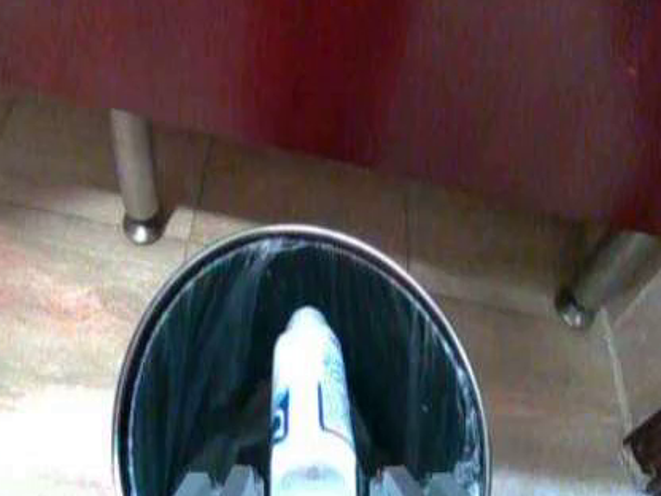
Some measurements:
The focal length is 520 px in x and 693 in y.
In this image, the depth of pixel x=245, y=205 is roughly 74.0 cm.
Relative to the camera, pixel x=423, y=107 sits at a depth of 49.3 cm.
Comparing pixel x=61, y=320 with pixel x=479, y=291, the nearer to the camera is pixel x=61, y=320.
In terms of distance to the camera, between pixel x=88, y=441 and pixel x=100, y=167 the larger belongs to pixel x=100, y=167.
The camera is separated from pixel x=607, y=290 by 69.8 cm.
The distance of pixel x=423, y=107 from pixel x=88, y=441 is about 43.7 cm.
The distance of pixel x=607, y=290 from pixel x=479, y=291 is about 15.7 cm.
